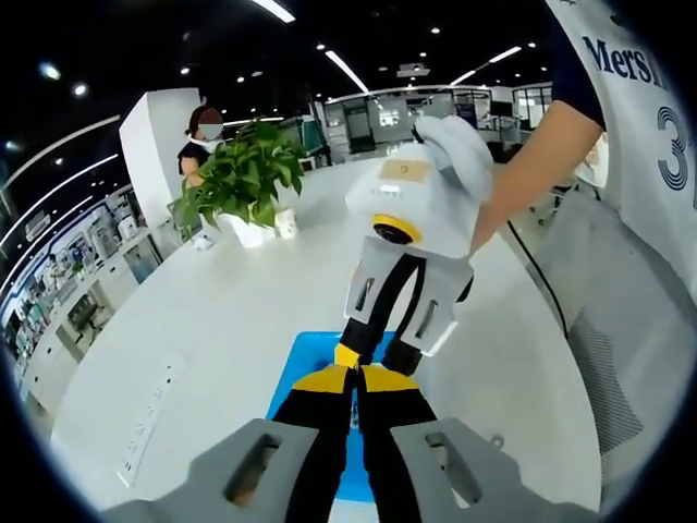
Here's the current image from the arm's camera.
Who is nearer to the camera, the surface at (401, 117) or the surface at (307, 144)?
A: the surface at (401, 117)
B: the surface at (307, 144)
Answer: B
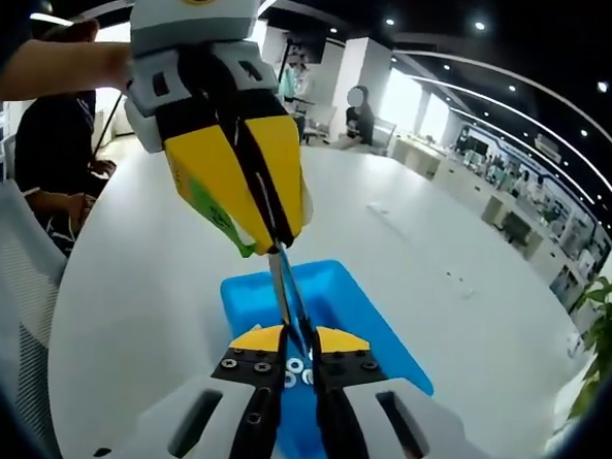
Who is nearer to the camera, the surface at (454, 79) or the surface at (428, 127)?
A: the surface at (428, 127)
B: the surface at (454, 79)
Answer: B
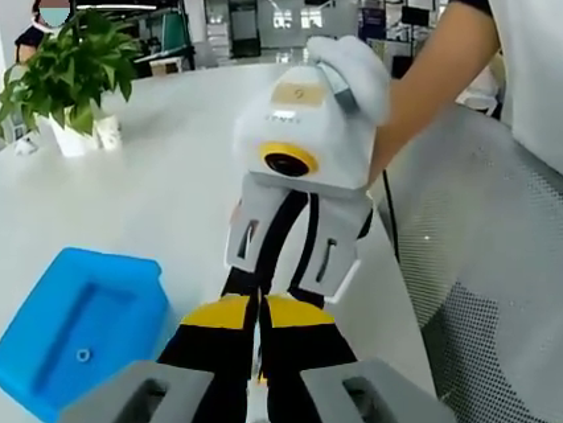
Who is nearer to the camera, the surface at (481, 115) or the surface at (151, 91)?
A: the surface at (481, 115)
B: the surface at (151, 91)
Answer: A
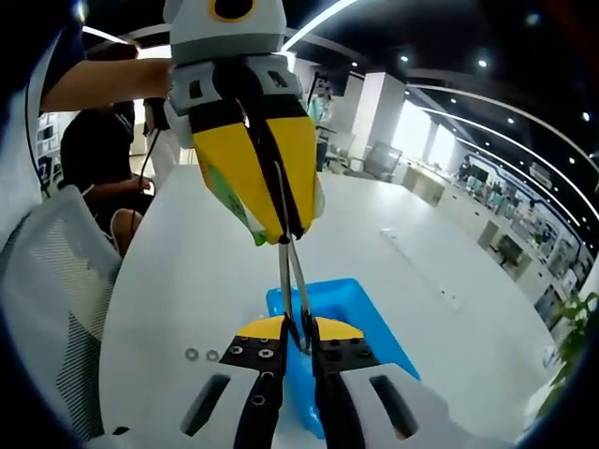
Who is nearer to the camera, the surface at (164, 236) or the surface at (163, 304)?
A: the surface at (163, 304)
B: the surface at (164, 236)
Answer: A
